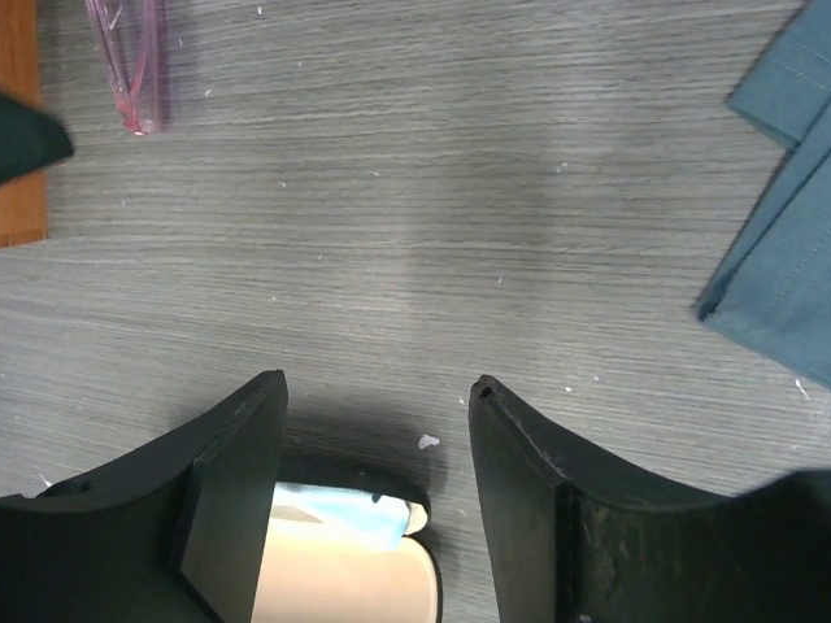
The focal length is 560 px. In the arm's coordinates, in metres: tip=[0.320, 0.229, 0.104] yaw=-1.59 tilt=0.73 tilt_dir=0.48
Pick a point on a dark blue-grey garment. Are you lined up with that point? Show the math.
Dark blue-grey garment: at (821, 295)
Where the gripper would land if lowered straight down: (463, 313)
Offset right in the picture ≈ 0.120 m
Offset up in the picture ≈ 0.018 m
Picture right, in the arm's axes = (cos(yaw), sin(yaw)) = (cos(-1.59), sin(-1.59)) = (-0.019, -1.000)
Picture up, in the arm's axes = (-sin(yaw), cos(yaw)) = (1.000, -0.019)
Move = offset right × picture right + offset up × picture up = 0.120 × (-0.019, -1.000) + 0.018 × (1.000, -0.019) = (0.016, -0.120) m
New position = tip + move = (0.320, 0.229) + (0.016, -0.120) = (0.336, 0.109) m
Length of the move = √(0.016² + (-0.120)²) = 0.121 m
Lined up (within 0.02 m)? 0.121 ≥ 0.02, so no
